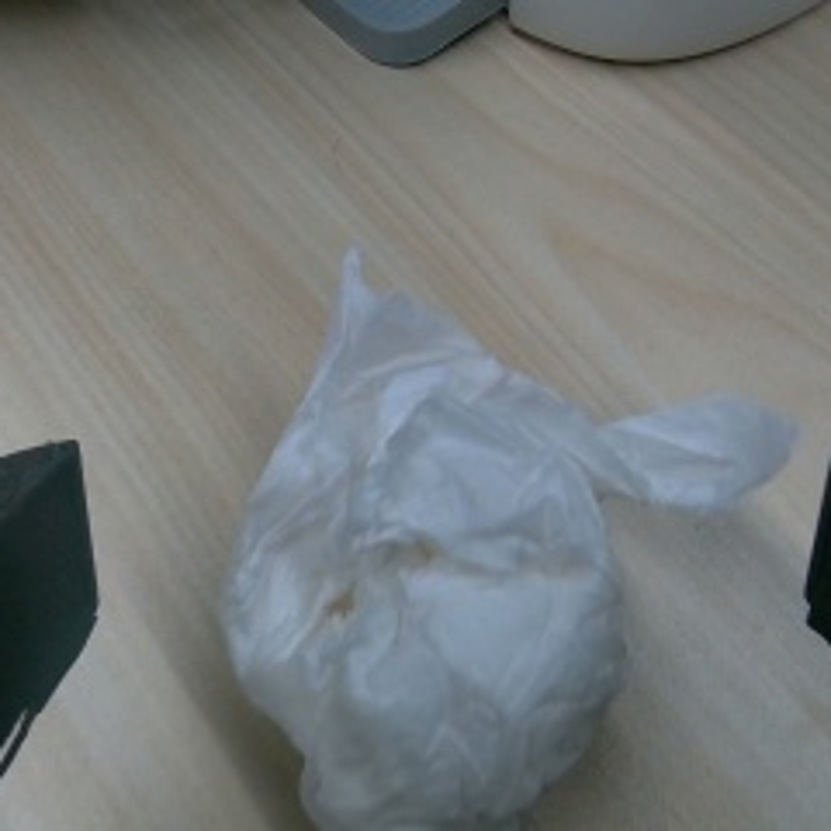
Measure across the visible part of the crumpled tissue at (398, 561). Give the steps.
Actual size ≈ 5.3 cm
Edge pixels: (252, 504), (626, 651)
Size in pixels = √((626 − 252)² + (651 − 504)²) = 402 px
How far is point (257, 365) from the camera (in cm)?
15.3
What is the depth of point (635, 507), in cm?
14.4
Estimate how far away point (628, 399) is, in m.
0.15
